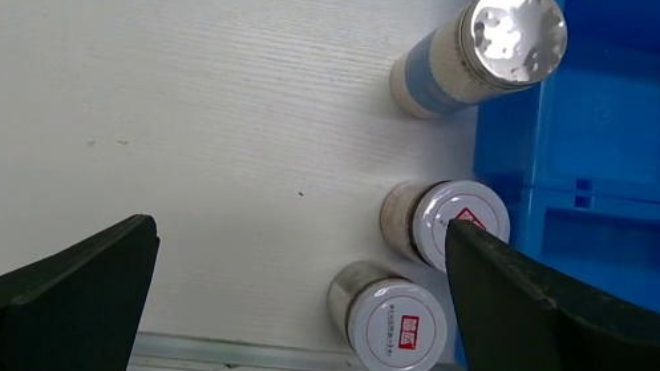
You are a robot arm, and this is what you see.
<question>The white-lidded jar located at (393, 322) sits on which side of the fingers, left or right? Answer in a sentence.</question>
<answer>With respect to the fingers, the white-lidded jar located at (393, 322) is located on the right.</answer>
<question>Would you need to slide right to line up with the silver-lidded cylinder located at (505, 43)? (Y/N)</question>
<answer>Y</answer>
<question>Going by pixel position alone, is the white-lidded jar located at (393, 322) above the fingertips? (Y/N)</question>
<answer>N.</answer>
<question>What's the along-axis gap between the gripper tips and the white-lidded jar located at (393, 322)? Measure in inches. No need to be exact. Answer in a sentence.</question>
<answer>Depth-wise, along the approach, the white-lidded jar located at (393, 322) lies in front of the fingers by 2 inches.</answer>
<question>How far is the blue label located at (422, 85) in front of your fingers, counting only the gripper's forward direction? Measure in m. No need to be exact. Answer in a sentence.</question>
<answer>The remaining forward travel before the fingers are even with the blue label located at (422, 85) is 0.19 metres.</answer>
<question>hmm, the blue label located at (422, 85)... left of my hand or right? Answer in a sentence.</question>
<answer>To line up with the blue label located at (422, 85), the gripper must shift right.</answer>
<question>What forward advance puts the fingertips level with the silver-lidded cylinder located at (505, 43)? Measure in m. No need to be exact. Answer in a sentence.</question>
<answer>In the gripper's forward direction, the gap from the tips to the silver-lidded cylinder located at (505, 43) measures 0.15 metres.</answer>
